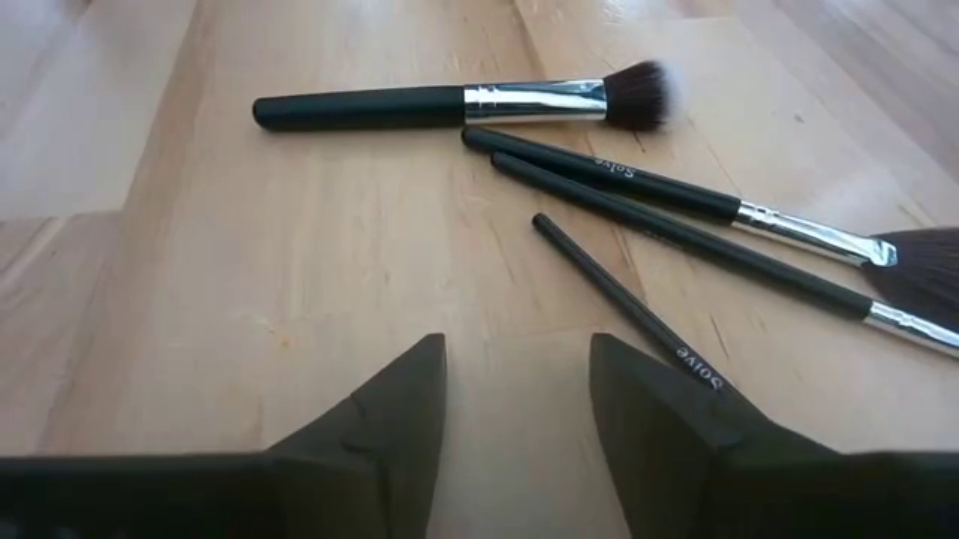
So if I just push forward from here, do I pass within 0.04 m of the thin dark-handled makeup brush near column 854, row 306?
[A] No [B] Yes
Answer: [A]
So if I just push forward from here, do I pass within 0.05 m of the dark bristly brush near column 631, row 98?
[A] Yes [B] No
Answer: [B]
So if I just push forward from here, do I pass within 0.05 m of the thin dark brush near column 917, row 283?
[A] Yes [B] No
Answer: [B]
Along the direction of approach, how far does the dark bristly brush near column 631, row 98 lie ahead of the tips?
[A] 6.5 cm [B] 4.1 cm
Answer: [A]
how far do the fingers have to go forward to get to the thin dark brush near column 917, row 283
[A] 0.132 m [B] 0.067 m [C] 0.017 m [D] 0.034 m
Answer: [C]
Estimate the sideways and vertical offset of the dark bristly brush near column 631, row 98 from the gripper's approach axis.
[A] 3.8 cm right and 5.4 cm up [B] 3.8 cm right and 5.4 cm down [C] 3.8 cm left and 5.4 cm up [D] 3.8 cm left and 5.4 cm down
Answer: [A]
